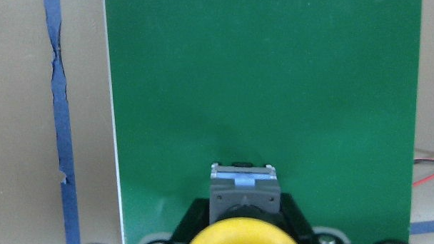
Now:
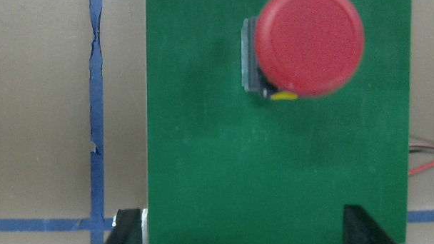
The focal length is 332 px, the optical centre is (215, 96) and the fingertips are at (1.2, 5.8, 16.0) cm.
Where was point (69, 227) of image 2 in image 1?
out of view
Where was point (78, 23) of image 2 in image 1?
[35, 40]
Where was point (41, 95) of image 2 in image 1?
out of view
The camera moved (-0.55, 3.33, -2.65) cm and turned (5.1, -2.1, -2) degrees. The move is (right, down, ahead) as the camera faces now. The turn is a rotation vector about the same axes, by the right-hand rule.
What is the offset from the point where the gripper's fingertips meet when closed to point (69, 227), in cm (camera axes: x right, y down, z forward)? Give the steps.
Same point in image 1: out of view, so can't triangulate
Depth by eye ~ 25.4 cm
Right of the camera = (x - centre x) * depth / focal length = (69 - 215) * 25.4 / 332 = -11.2 cm
Down from the camera = (y - centre y) * depth / focal length = (227 - 96) * 25.4 / 332 = 10.0 cm
Offset = (right, down, depth) - fingertips = (-11.2, 10.0, 25.4) - (1.2, 5.8, 16.0) = (-12.4, 4.2, 9.4) cm
Between the fingers? no
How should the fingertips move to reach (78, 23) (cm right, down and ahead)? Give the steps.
Same point in image 1: (35, 40)
Lens distortion: small
Without the rotation = (35, 40) rotated by (-5.1, 2.1, 2) degrees = (54, 65)
Parallax in y = 65 - 23 = 42 px
Pixels from centre = 65 - 96 = -31 px
Depth = (focal length * move down - pixels from centre * move ahead) / parallax = (332 * 3.33 - (-31) * (-2.65)) / 42 = (1105.56 - 82.15) / 42 = 1023.41 / 42 = 24.4 cm
Right of the camera = (x - centre x) * depth / focal length = (78 - 215) * 24.4 / 332 = -10.1 cm
Down from the camera = (y - centre y) * depth / focal length = (23 - 96) * 24.4 / 332 = -5.4 cm
Offset = (right, down, depth) - fingertips = (-10.1, -5.4, 24.4) - (1.2, 5.8, 16.0) = (-11.3, -11.2, 8.4) cm
Between the fingers? no
